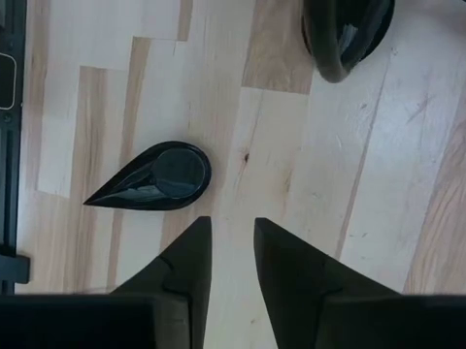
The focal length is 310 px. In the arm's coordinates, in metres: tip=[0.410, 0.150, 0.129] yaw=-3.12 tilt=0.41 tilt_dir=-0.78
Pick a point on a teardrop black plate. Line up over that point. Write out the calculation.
Teardrop black plate: pixel (153, 179)
Spot straight below the gripper: (267, 191)
Error right in the image ≈ -0.082 m
Error up in the image ≈ 0.008 m
Image right, in the arm's axes = (cos(yaw), sin(yaw)) = (cos(-3.12), sin(-3.12)) = (-1.000, -0.022)
Image up, in the arm's axes = (-sin(yaw), cos(yaw)) = (0.022, -1.000)
Move = error right × image right + error up × image up = -0.082 × (-1.000, -0.022) + 0.008 × (0.022, -1.000) = (0.082, -0.006) m
New position = tip + move = (0.410, 0.150) + (0.082, -0.006) = (0.492, 0.144) m
Distance to move = √(0.082² + (-0.006)²) = 0.082 m
Already lined up (within 0.02 m)? 0.082 ≥ 0.02, so no
